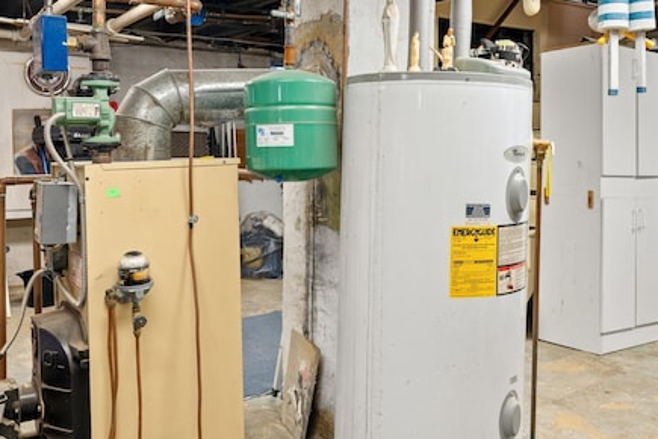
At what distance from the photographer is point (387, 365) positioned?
1.99 m

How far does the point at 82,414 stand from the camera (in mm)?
2032

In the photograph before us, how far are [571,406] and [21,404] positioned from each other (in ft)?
7.74

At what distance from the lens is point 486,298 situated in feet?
6.47

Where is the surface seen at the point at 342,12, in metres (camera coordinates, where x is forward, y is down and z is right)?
(2.53, -0.79, 0.05)

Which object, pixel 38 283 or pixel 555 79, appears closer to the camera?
pixel 38 283

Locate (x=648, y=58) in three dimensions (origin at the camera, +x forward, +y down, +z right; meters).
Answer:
(4.07, -0.99, 1.97)

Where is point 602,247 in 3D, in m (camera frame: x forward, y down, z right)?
(3.88, 0.16, 1.60)

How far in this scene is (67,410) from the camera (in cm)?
203

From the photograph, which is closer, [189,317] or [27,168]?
[189,317]

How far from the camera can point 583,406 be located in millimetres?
3127

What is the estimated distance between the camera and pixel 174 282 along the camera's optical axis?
6.99 feet

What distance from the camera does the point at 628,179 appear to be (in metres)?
4.02

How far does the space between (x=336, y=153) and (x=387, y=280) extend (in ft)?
1.53

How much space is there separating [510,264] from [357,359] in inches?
21.8

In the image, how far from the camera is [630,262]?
4031 millimetres

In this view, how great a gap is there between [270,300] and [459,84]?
367 cm

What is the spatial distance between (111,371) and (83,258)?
350 mm

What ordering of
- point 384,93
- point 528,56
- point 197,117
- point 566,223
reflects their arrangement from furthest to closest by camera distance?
point 528,56
point 566,223
point 197,117
point 384,93

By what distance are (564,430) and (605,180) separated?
1.64m

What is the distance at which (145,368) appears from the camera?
210cm

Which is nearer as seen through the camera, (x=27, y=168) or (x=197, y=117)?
(x=197, y=117)

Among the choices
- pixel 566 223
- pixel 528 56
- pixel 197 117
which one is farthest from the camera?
pixel 528 56
